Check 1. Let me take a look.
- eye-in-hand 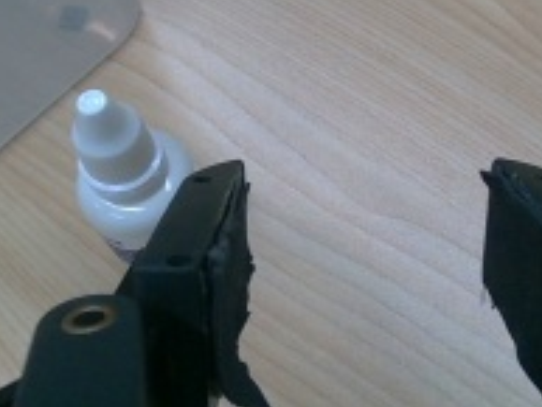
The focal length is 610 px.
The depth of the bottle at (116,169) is 14.1 centimetres.
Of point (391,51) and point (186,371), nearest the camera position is point (186,371).
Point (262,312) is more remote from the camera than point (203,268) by 12.0 centimetres.
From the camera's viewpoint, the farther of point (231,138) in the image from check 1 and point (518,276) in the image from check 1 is point (231,138) in the image from check 1.
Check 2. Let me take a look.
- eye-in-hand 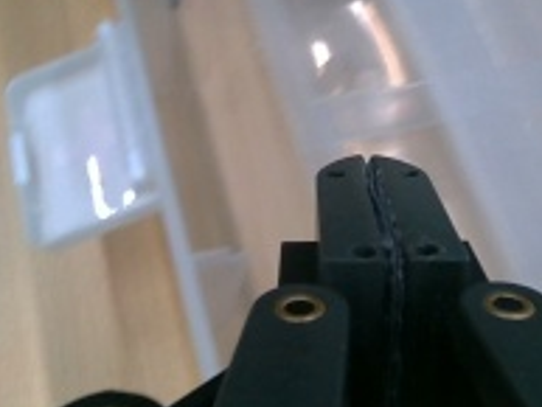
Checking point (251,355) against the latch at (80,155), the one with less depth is point (251,355).
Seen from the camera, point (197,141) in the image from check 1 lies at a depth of 22.2 centimetres.
